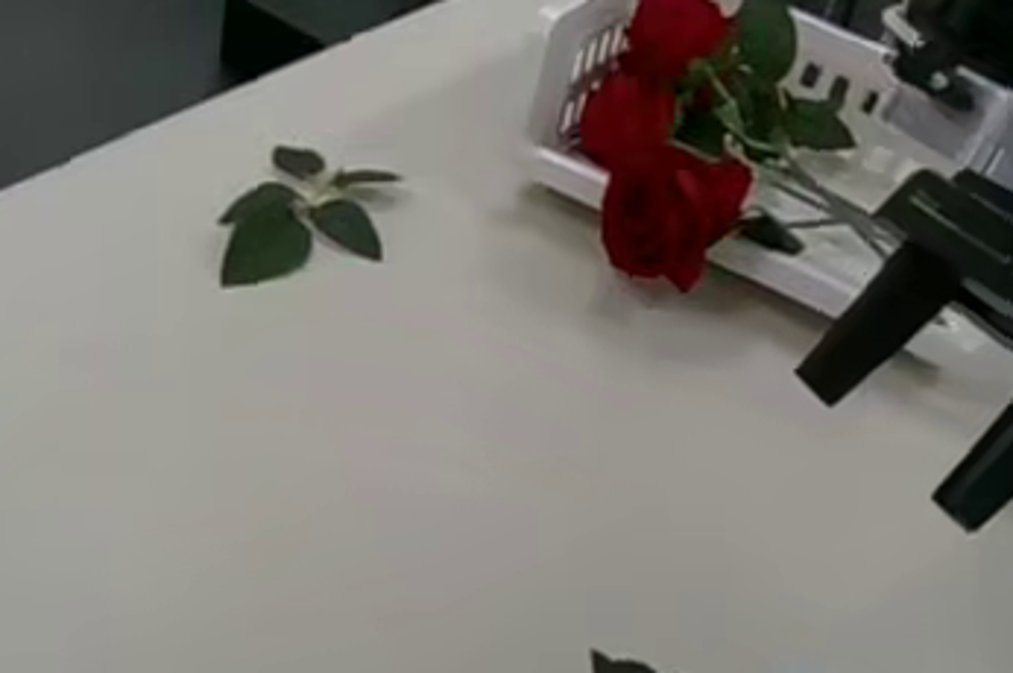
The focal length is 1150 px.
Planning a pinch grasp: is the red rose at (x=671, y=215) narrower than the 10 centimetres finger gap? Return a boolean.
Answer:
true
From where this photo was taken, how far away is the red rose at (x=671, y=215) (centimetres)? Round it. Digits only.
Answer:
68
